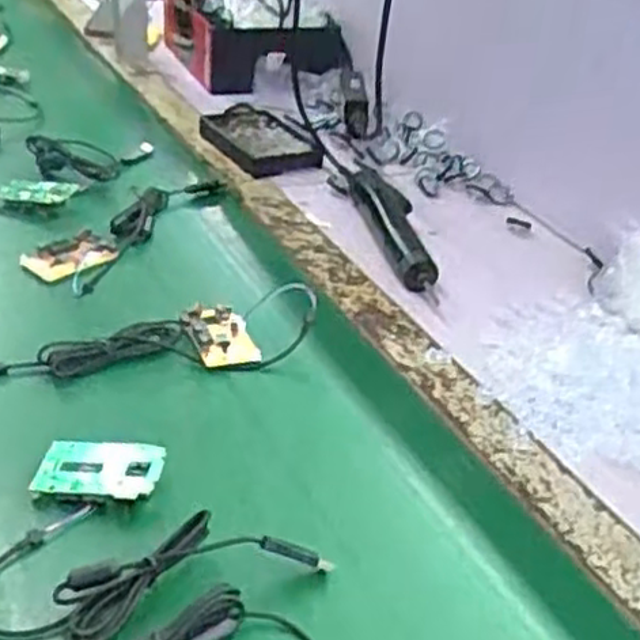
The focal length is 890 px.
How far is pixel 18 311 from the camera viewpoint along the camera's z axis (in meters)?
0.753

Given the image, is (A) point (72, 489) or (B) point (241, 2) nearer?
(A) point (72, 489)

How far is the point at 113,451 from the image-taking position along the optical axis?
58.6 centimetres

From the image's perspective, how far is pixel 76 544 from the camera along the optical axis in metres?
0.538

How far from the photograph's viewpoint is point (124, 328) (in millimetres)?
716

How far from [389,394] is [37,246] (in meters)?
0.382

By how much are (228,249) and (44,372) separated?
25.9 cm

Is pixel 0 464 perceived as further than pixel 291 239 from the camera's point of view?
No

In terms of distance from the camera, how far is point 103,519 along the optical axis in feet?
1.813

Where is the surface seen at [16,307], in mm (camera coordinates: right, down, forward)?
(-255, -10, 762)

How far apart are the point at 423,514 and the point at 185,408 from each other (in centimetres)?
19.9

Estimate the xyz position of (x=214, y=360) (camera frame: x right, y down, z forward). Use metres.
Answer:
(-0.084, 0.033, 0.714)

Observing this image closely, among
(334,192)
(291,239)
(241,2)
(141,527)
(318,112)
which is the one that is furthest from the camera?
(241,2)

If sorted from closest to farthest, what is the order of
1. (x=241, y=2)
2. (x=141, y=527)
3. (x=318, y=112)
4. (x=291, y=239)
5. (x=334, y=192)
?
1. (x=141, y=527)
2. (x=291, y=239)
3. (x=334, y=192)
4. (x=318, y=112)
5. (x=241, y=2)

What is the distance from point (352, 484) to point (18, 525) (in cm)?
21.4

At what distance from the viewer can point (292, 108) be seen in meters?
1.237

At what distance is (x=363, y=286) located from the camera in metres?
0.829

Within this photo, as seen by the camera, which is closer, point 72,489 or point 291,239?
point 72,489

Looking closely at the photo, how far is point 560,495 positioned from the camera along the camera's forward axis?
603mm

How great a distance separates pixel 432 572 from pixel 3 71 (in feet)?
3.497

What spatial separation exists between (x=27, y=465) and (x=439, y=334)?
0.357 meters

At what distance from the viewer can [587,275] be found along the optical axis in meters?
0.876

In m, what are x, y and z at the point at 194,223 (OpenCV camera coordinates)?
(-0.130, -0.100, 0.935)
